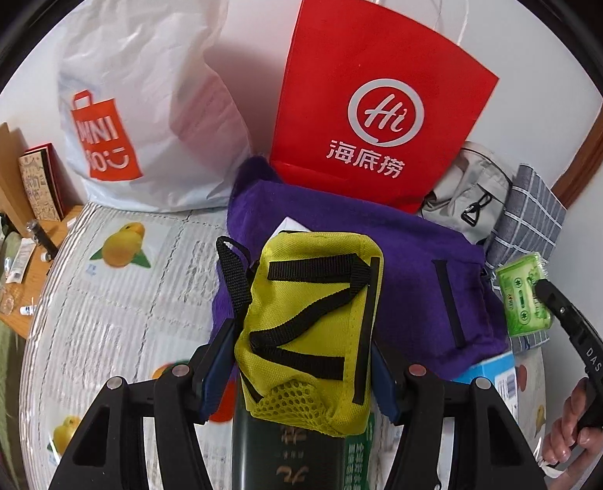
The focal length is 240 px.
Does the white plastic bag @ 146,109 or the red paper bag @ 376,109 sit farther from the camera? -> red paper bag
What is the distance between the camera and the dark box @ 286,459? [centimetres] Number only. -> 10.6
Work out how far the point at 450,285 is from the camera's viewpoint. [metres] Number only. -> 0.300
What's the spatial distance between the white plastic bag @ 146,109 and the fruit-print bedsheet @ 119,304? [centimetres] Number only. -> 18.7
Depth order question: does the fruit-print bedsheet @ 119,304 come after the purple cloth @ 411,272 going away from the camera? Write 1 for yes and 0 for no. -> 0
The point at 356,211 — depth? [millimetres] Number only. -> 302
